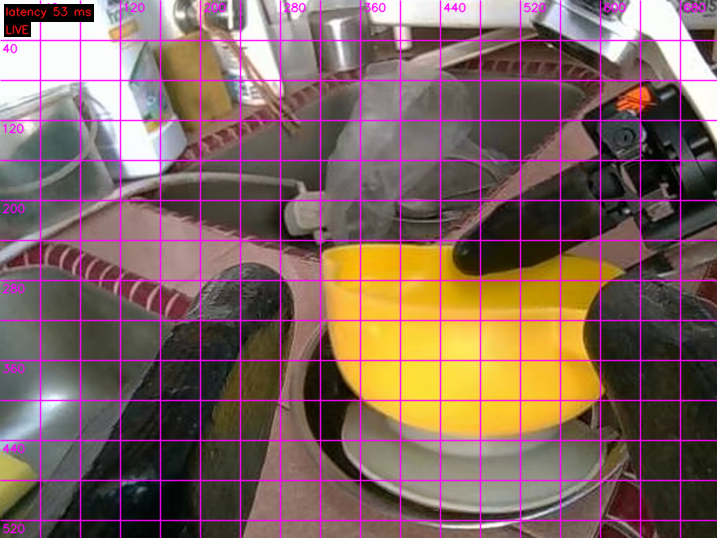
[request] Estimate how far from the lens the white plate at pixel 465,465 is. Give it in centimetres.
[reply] 21.4
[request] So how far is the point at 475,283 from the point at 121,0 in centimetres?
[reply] 42.9
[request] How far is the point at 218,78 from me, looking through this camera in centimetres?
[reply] 66.2
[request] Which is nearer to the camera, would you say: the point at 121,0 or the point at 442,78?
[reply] point at 121,0
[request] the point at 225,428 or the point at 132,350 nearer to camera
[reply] point at 225,428
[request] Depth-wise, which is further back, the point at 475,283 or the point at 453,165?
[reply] point at 453,165
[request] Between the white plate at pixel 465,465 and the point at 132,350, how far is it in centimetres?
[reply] 31.2
